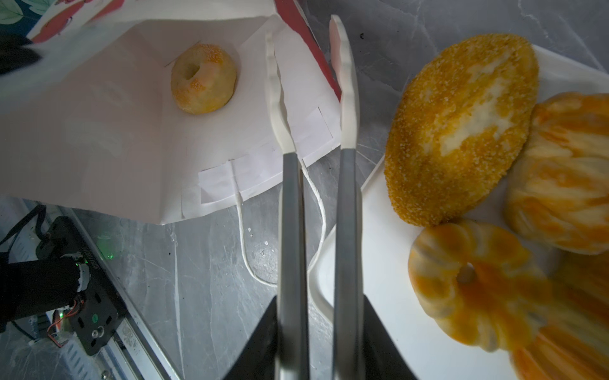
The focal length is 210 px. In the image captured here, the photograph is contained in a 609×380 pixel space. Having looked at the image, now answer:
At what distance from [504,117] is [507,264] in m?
0.097

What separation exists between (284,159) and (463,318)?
163mm

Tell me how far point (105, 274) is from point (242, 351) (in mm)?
393

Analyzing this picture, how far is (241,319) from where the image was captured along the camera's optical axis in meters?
0.246

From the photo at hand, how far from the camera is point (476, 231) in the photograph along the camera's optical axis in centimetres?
15.9

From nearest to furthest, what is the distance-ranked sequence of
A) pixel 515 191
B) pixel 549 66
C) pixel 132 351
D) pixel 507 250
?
pixel 507 250
pixel 515 191
pixel 549 66
pixel 132 351

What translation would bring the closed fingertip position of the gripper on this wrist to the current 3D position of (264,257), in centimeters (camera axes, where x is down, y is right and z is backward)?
(3.1, -6.2, -15.5)

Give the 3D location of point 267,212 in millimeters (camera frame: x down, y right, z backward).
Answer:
(33, -61, -256)

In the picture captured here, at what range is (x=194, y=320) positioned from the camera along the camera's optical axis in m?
0.263

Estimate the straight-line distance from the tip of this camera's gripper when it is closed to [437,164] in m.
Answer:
0.129

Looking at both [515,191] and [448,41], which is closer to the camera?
[515,191]

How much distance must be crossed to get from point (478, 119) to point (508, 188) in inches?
2.90

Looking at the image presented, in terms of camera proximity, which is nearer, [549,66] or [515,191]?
[515,191]

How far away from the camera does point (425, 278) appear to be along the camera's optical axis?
6.38 inches

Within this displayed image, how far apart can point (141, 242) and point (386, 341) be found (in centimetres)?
36.6

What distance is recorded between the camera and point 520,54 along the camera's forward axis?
0.519 ft

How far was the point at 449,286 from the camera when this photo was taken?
0.155m

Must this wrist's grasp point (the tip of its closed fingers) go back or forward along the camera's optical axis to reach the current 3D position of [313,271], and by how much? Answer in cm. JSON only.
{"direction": "forward", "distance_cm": 13.1}

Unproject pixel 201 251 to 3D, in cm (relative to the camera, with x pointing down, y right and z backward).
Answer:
(8.3, -15.0, -27.3)

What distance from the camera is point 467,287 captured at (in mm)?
166

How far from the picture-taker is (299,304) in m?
0.075

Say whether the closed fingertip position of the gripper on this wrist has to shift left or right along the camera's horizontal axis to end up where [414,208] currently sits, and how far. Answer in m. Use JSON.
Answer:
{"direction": "right", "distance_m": 0.080}

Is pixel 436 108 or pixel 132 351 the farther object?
pixel 132 351

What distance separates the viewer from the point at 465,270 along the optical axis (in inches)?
6.88

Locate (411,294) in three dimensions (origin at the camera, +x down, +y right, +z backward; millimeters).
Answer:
(98, 86, -201)

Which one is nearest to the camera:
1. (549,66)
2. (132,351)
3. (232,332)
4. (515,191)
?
(515,191)

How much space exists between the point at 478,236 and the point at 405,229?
62mm
